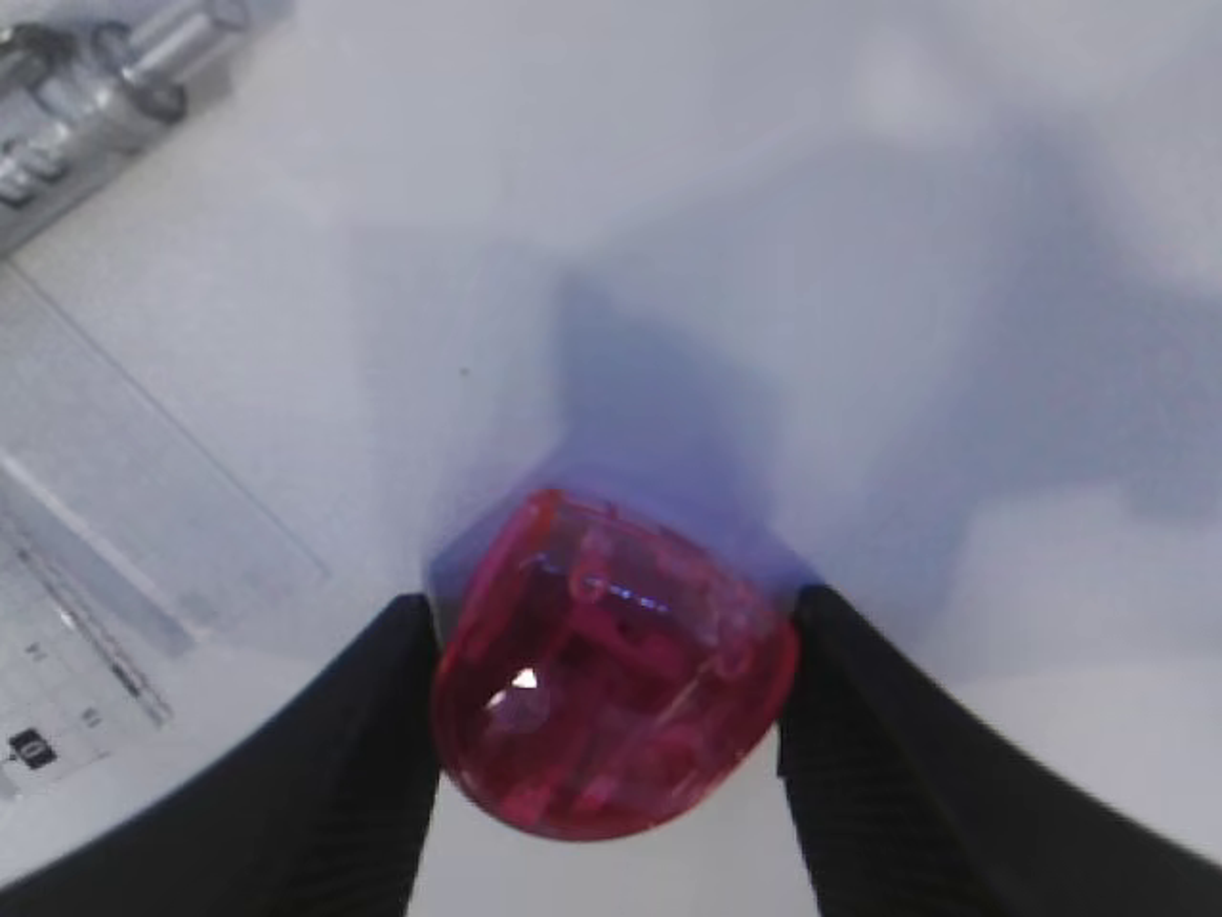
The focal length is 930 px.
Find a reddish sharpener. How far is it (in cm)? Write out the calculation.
Pixel: (613, 673)
Opposite edges: (540, 834), (676, 535)
Apparent size = sqrt((676 - 540)^2 + (834 - 535)^2) = 328 px
True size: about 3.9 cm
Distance = focal length * true size / apparent size = 930 * 3.9 / 328 = 11.1 cm
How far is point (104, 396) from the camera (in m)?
0.11
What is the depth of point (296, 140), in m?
0.10
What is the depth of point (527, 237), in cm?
10.0
